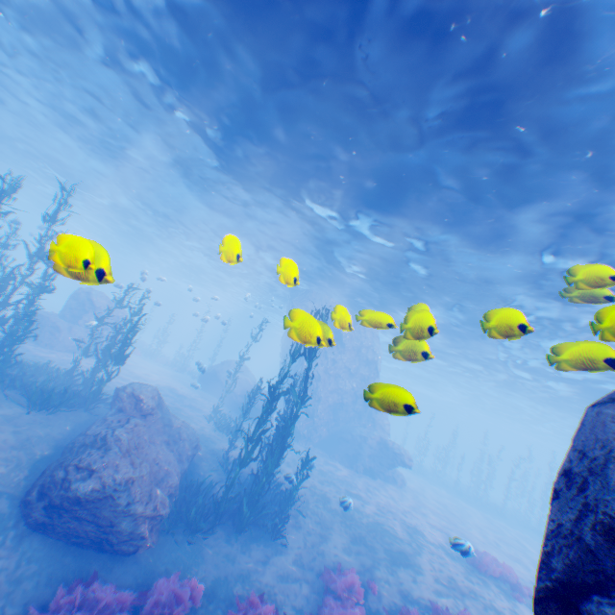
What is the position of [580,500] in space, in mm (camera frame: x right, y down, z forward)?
(2711, 1910, 3049)

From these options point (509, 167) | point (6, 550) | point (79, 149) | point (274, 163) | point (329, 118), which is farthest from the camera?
point (79, 149)

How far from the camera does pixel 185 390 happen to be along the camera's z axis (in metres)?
25.8

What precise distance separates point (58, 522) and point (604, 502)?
10.9m

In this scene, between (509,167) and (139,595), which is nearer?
(139,595)

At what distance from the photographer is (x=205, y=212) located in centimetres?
2242

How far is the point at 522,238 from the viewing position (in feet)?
38.7

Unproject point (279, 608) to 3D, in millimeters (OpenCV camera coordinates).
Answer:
(-792, 8419, 8594)

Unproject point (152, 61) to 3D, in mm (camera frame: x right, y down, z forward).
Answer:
(-5607, -8905, 11109)

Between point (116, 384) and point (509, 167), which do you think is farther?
point (116, 384)

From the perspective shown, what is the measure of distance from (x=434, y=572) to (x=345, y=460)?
12.7 meters

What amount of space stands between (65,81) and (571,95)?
19.7 m

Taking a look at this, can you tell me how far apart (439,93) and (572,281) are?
21.5 feet

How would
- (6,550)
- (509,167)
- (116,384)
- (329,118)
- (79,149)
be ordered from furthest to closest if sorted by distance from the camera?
(79,149) > (116,384) > (329,118) > (509,167) > (6,550)

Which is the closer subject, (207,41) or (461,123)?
(461,123)

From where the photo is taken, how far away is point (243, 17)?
8367 millimetres

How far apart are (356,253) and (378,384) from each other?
604 inches

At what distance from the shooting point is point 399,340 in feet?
18.6

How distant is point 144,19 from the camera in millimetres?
9664

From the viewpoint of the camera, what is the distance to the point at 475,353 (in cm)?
2705

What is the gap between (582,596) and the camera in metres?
2.59

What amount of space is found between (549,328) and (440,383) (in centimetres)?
3338

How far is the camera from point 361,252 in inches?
715
